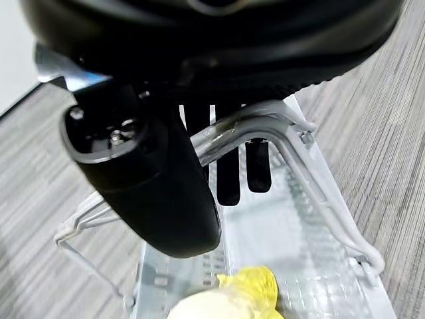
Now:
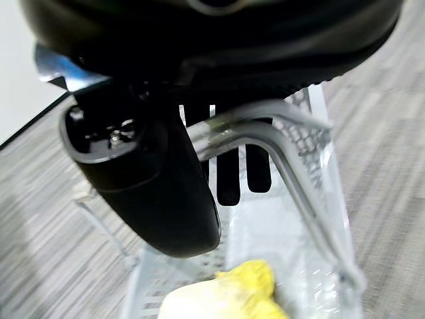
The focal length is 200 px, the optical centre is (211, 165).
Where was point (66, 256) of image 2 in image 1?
[19, 232]
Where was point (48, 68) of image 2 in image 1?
on the gripper
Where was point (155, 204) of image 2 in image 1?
on the gripper
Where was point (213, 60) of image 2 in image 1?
on the gripper
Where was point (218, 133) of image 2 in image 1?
moved
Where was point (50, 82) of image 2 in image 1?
on the gripper
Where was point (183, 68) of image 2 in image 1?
on the gripper
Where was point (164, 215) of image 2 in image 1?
on the gripper
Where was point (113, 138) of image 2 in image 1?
on the gripper
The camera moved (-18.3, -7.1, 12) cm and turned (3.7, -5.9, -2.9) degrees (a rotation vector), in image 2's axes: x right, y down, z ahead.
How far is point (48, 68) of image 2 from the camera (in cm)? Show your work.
Same point in image 1: it moves with the camera, so can't triangulate
Estimated depth ≈ 5.5 cm
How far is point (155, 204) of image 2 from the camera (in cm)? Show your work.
Same point in image 1: it moves with the camera, so can't triangulate
Estimated depth ≈ 6.3 cm
